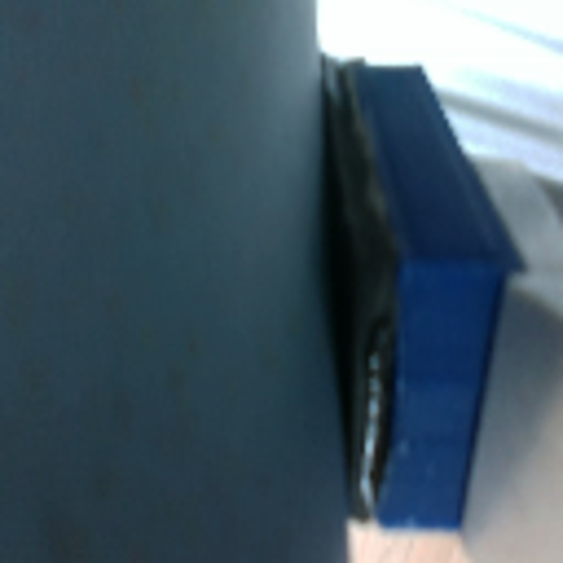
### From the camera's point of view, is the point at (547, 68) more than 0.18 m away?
yes

